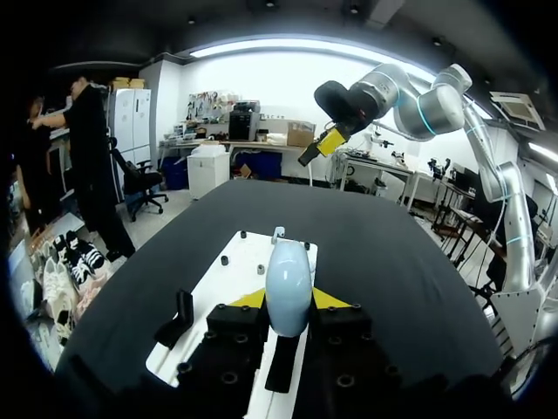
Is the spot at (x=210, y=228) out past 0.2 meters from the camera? yep
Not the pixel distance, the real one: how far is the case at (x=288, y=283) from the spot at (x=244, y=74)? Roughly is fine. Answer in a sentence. It's about 3.58 meters.
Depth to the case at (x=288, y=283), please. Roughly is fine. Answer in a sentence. The depth is 0.08 meters.
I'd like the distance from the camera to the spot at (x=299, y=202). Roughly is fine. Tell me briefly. Close to 0.54 meters.
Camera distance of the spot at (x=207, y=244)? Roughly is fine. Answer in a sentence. It's 0.32 meters away.
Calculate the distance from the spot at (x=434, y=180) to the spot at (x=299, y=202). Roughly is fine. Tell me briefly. Roughly 2.85 meters.
